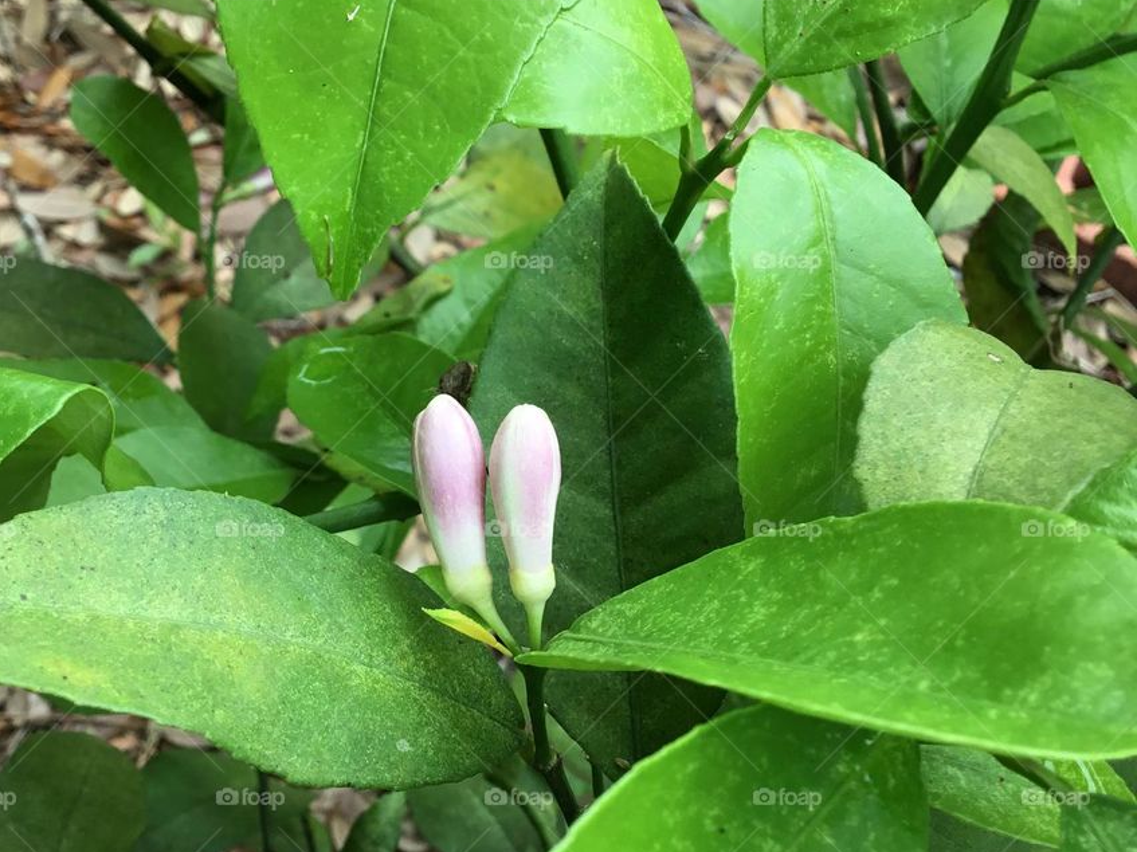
Depth of the pink flower bud near [528, 505] from the viewer?

22.6 cm

Can you tell how far the surface at [1077, 713] is from the camera?

17.9 cm

Please tell me the depth of the surface at [826, 10] as seen from the camera.

25.6 cm

does the surface at [947, 777] sit further than 10 cm away from the lens

Yes

If I'm looking through this camera, how far away is the surface at [361, 116]?

21.1 cm

